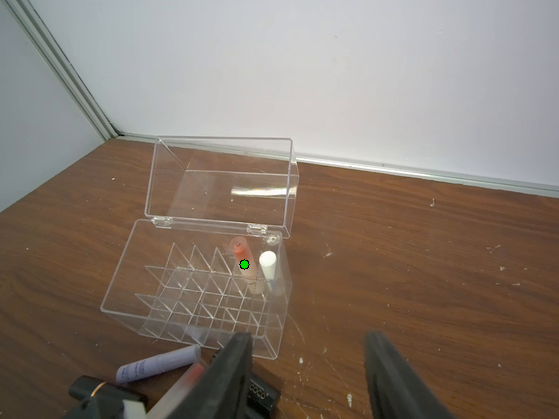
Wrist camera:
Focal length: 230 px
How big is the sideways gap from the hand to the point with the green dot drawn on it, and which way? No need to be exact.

My estimate is 0.06 meters left.

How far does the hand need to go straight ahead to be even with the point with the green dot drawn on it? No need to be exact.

0.16 meters or so.

